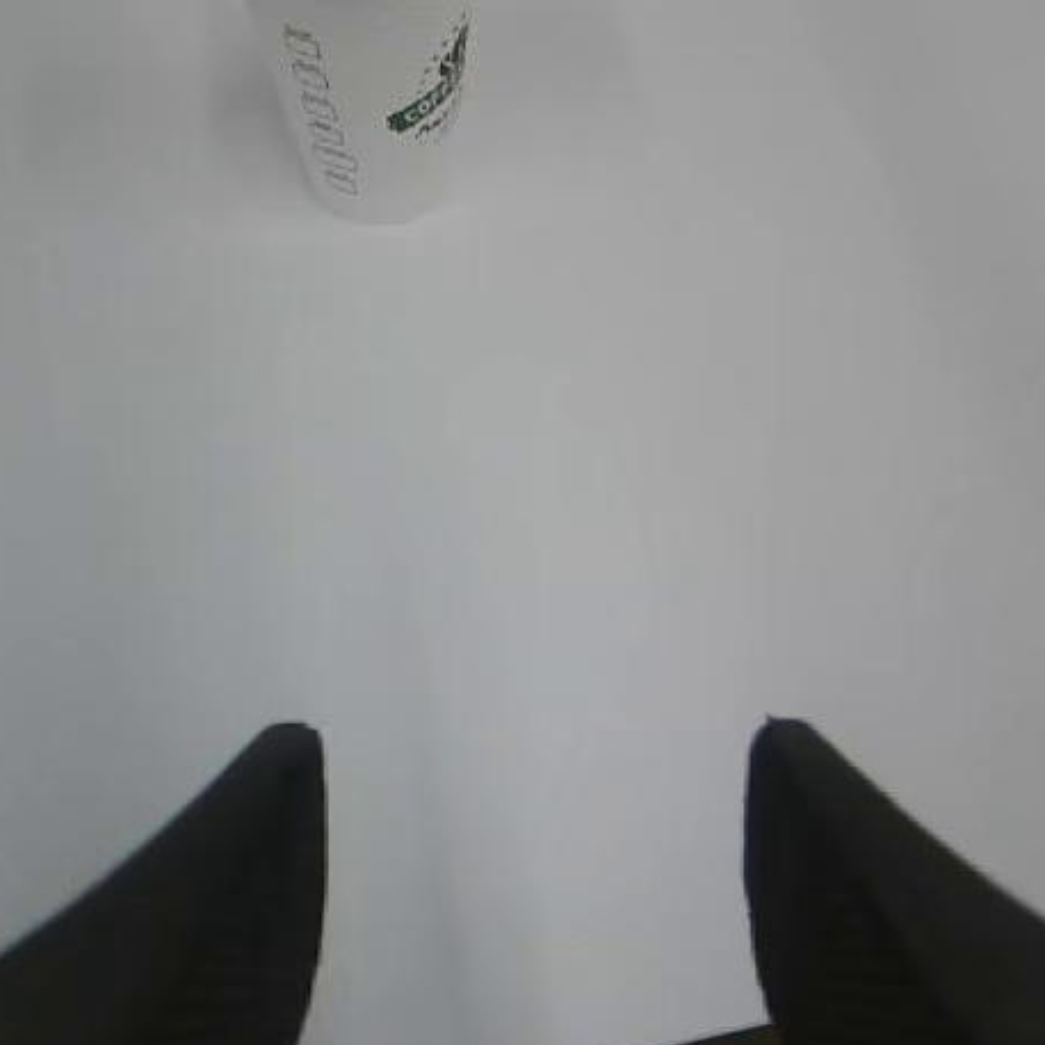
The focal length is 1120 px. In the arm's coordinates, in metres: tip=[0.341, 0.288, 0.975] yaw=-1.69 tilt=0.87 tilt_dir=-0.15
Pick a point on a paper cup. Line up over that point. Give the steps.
Paper cup: at (375, 115)
Going straight down, the gripper lands at: (498, 1013)
Gap right in the image ≈ -0.046 m
Gap up in the image ≈ 0.270 m
Image right, in the arm's axes = (cos(yaw), sin(yaw)) = (cos(-1.69), sin(-1.69)) = (-0.119, -0.993)
Image up, in the arm's axes = (-sin(yaw), cos(yaw)) = (0.993, -0.119)
Move = gap right × image right + gap up × image up = -0.046 × (-0.119, -0.993) + 0.270 × (0.993, -0.119) = (0.274, 0.014) m
Goal = tip + move = (0.341, 0.288) + (0.274, 0.014) = (0.615, 0.302) m
Distance to move = √(0.274² + 0.014²) = 0.274 m
Lined up before moving (within 0.02 m)? 0.274 ≥ 0.02, so no
